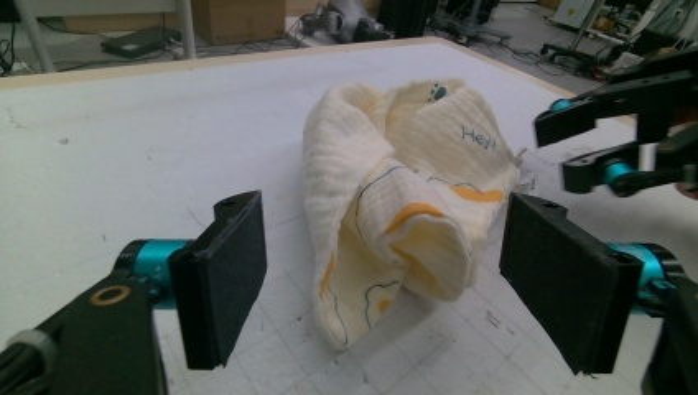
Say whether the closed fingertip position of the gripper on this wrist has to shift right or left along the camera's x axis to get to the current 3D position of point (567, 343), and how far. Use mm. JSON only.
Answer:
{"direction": "right", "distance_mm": 37}

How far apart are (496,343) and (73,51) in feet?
7.704

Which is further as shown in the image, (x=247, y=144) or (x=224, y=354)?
(x=247, y=144)

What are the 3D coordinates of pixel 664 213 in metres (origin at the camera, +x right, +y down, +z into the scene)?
(0.254, 0.012, 0.286)

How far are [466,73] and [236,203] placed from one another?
46.2cm

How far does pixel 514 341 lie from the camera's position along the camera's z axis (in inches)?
6.84

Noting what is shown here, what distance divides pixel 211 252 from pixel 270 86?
31.2 centimetres

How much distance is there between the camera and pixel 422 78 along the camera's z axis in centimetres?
43.6

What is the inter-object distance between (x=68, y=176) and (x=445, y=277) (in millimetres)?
223

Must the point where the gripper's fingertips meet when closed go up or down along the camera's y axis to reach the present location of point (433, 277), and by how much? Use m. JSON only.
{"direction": "down", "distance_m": 0.027}

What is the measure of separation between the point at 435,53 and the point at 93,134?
0.448 metres

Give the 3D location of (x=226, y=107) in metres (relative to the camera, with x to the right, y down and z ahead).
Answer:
(-0.105, -0.077, 0.305)

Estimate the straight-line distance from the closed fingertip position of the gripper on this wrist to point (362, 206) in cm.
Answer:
3.3

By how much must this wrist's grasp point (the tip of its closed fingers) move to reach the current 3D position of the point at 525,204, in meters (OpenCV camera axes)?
(0.037, -0.006, -0.020)

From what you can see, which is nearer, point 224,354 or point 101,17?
point 224,354

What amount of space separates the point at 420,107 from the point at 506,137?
0.143m

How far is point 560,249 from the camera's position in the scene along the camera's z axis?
79 mm

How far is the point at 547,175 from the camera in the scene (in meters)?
0.303

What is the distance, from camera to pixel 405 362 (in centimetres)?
15.7

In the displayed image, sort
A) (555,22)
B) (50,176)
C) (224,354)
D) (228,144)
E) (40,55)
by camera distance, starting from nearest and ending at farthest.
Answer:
(224,354) < (50,176) < (228,144) < (40,55) < (555,22)

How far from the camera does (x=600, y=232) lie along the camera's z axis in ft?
0.827

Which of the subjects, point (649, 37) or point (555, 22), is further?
point (555, 22)

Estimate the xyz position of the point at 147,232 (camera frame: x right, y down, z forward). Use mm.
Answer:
(-108, 19, 189)

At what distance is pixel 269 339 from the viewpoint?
0.510 ft

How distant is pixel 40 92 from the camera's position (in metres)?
0.280

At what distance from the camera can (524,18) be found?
4.314 meters

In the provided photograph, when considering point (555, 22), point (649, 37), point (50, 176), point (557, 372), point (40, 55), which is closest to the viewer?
point (557, 372)
